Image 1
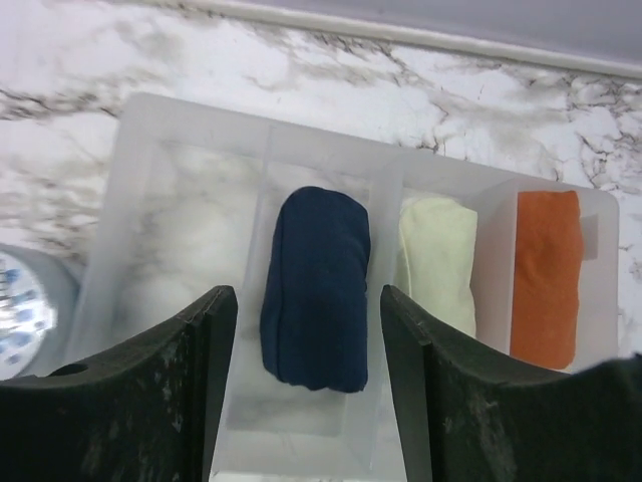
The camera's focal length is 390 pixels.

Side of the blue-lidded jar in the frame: left.
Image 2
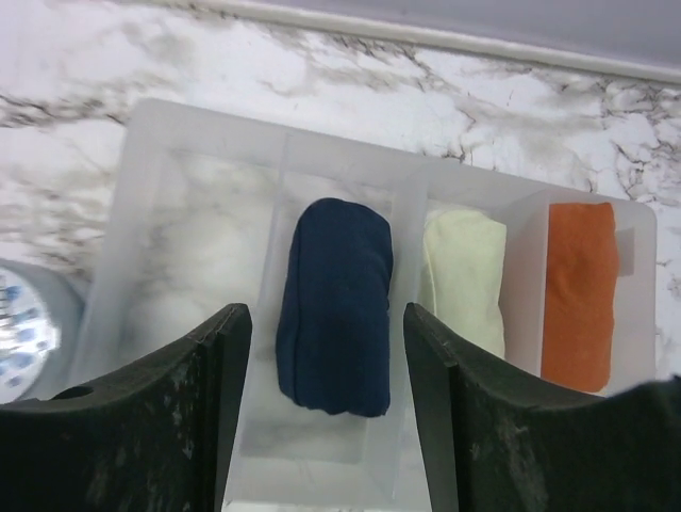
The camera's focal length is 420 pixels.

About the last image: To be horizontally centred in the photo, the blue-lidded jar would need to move right.
